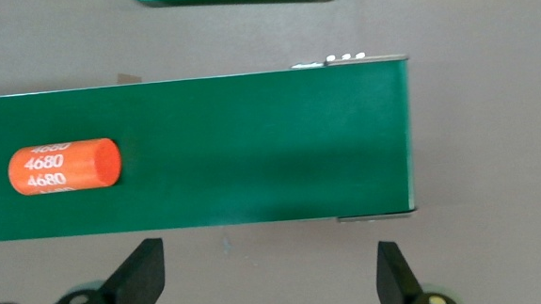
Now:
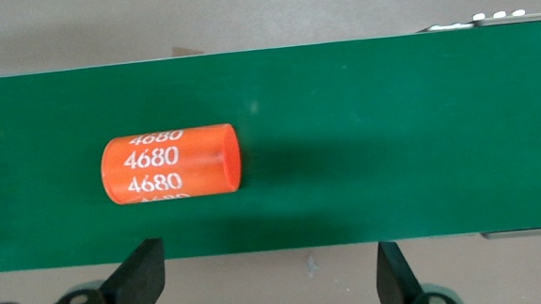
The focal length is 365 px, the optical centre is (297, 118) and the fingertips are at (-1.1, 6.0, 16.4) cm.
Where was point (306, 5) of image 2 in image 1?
[219, 43]
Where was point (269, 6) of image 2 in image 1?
[191, 43]
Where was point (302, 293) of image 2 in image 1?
[219, 266]
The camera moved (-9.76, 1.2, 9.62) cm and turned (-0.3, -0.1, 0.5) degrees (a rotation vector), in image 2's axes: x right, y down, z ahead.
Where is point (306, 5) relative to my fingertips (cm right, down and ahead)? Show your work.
In image 1: (219, 43)
Lens distortion: small
With the camera's turn undone = (219, 43) rotated by (0.3, 0.1, -0.5) degrees = (219, 42)
Shift in x = 219 - 306 = -87 px
Pixels from centre = 219 - 297 = -78 px
Depth = (focal length * move right - pixels from centre * move ahead) / shift = (365 * (-9.76) - (-78) * 9.62) / (-87) = (-3562.4 - (-750.36)) / (-87) = -2812.04 / (-87) = 32.3 cm
Right of the camera = (x - centre x) * depth / focal length = (306 - 297) * 32.3 / 365 = 0.8 cm
Down from the camera = (y - centre y) * depth / focal length = (5 - 118) * 32.3 / 365 = -10.0 cm
From the fingertips = (right, down, depth) - fingertips = (0.8, -10.0, 32.3) - (-1.1, 6.0, 16.4) = (1.9, -16.0, 15.9) cm
Between the fingers? no
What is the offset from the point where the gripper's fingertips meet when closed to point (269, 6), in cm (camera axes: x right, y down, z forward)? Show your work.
In image 1: (191, 43)
Lens distortion: small
With the camera's turn undone = (191, 43) rotated by (0.3, 0.1, -0.5) degrees = (191, 42)
Shift in x = 191 - 269 = -78 px
Pixels from centre = 191 - 297 = -106 px
Depth = (focal length * move right - pixels from centre * move ahead) / shift = (365 * (-9.76) - (-106) * 9.62) / (-78) = (-3562.4 - (-1019.72)) / (-78) = -2542.68 / (-78) = 32.6 cm
Right of the camera = (x - centre x) * depth / focal length = (269 - 297) * 32.6 / 365 = -2.5 cm
Down from the camera = (y - centre y) * depth / focal length = (6 - 118) * 32.6 / 365 = -10.0 cm
From the fingertips = (right, down, depth) - fingertips = (-2.5, -10.0, 32.6) - (-1.1, 6.0, 16.4) = (-1.4, -16.0, 16.2) cm
Between the fingers? no
